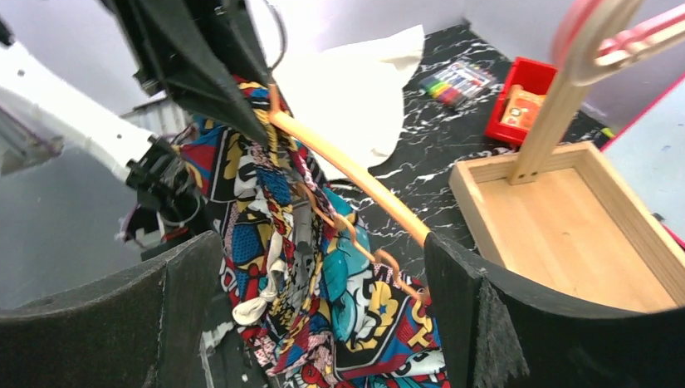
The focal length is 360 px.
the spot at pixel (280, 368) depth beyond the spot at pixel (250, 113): 20.2 centimetres.
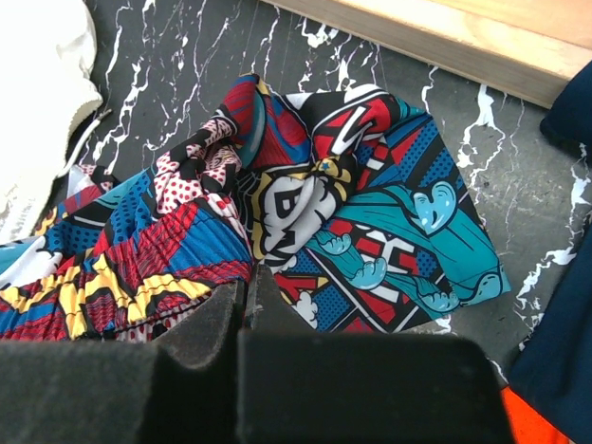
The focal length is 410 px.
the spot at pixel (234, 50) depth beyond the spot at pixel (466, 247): 8.6 centimetres.
